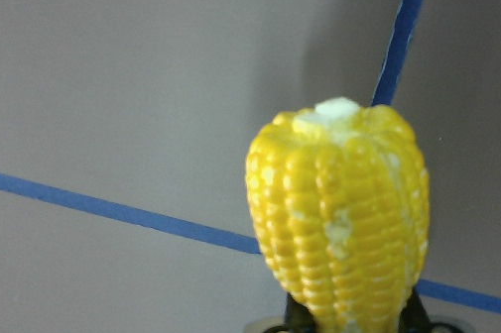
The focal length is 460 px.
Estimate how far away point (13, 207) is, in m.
0.26
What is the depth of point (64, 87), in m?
0.24
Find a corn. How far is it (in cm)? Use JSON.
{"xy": [336, 175], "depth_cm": 12.0}
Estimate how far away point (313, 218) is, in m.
0.12
